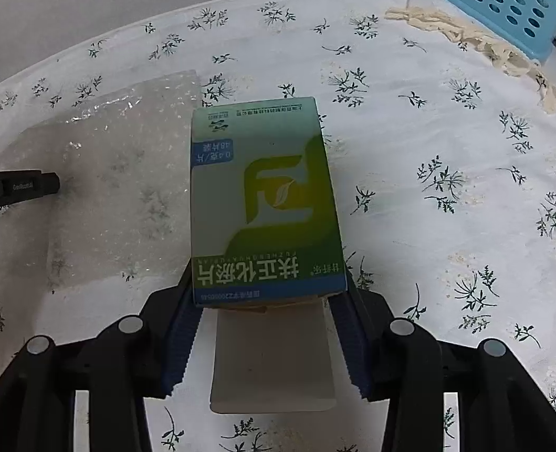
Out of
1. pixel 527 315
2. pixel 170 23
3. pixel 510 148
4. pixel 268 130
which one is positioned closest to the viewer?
pixel 268 130

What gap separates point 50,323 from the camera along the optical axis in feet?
0.689

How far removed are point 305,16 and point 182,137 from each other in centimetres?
19.7

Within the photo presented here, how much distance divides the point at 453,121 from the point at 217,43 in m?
0.246

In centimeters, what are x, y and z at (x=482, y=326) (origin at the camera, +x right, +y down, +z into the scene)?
(13.9, 7.4, 18.3)

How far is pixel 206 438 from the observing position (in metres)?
0.176

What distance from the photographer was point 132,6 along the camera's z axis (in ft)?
1.006

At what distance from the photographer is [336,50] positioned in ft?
0.911

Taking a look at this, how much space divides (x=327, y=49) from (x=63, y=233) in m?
0.300

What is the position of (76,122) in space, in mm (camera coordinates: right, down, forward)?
(-211, -103, 279)

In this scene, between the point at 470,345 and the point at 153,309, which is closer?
the point at 153,309

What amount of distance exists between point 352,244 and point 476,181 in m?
0.116

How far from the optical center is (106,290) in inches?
8.53

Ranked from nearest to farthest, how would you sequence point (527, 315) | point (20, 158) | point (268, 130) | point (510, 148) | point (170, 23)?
point (268, 130) < point (527, 315) < point (510, 148) < point (20, 158) < point (170, 23)

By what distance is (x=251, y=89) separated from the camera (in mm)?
269

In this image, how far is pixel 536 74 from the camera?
23.8 centimetres

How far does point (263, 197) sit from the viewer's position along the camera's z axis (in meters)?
0.104

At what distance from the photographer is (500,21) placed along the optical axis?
0.817ft

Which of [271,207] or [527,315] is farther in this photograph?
[527,315]

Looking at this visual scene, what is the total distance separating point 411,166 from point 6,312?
0.376 metres

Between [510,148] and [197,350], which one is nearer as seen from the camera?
[197,350]

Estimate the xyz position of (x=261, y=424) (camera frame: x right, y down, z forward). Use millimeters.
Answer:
(-10, 128, 179)
